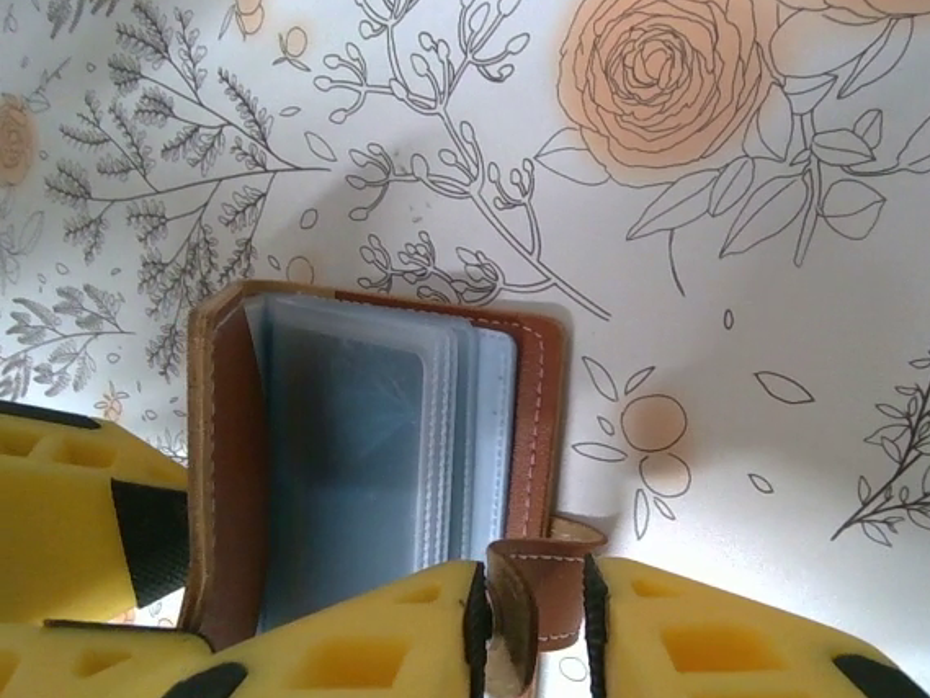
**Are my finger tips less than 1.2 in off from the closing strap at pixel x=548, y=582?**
Yes.

